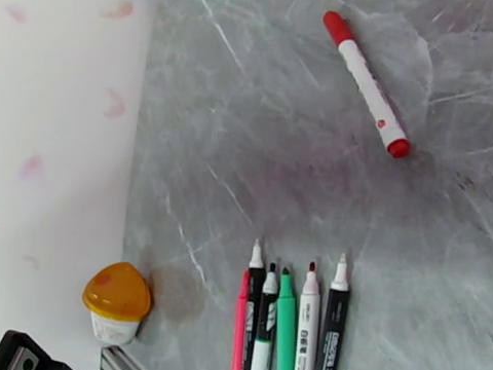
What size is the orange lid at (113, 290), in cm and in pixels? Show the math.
Actual size ≈ 8.6 cm
Edge pixels: (97, 274), (141, 318)
Size in the image = √((141 − 97)² + (318 − 274)²) = 62 px
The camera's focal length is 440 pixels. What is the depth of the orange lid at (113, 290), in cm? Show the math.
Distance from the camera = focal length × actual size / size in the image = 440 × 8.6 / 62 = 61.0 cm
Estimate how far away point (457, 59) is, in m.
0.238
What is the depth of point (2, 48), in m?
0.663
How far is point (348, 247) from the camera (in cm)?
31.4
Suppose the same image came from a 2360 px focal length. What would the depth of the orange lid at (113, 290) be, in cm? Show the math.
Distance from the camera = focal length × actual size / size in the image = 2360 × 8.6 / 62 = 327.4 cm
